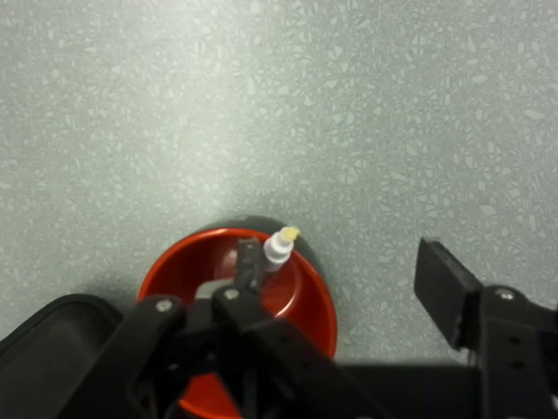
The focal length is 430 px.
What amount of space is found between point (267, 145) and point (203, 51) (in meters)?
0.07

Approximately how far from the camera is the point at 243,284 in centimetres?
12.8

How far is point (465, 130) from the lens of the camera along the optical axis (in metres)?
0.25

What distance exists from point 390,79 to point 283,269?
12.3 cm

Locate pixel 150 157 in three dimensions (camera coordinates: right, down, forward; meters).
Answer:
(-0.080, -0.032, 0.261)

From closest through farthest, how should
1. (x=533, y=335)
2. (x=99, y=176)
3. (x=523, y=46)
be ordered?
(x=533, y=335), (x=523, y=46), (x=99, y=176)

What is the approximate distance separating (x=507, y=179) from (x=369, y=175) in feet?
0.25

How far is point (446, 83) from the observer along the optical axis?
0.801 feet

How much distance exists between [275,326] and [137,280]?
0.648 feet

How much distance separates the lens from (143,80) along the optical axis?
0.833 ft

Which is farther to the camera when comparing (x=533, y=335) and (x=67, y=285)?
(x=67, y=285)

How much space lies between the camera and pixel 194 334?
112mm

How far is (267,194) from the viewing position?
0.26 meters

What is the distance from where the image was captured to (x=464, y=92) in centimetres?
24.4

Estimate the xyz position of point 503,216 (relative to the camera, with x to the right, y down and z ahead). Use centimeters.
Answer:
(12.9, 0.4, 25.3)

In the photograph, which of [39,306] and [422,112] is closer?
[422,112]

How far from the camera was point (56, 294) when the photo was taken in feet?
0.92
